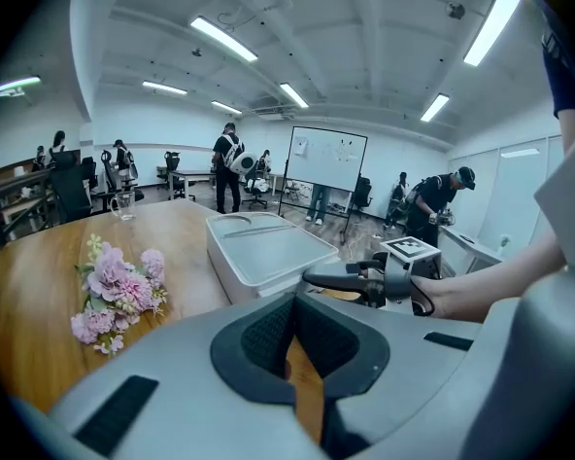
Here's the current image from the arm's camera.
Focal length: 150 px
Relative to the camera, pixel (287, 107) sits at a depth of 425 cm.
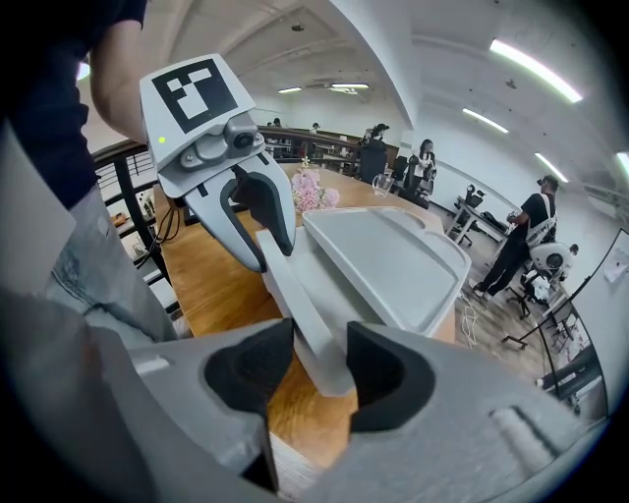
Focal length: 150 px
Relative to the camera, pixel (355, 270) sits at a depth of 12 cm.
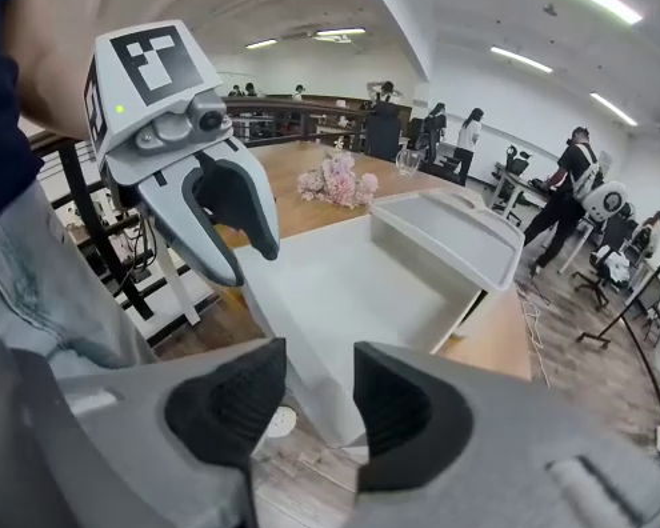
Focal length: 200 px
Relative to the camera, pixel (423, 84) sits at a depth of 347 cm.
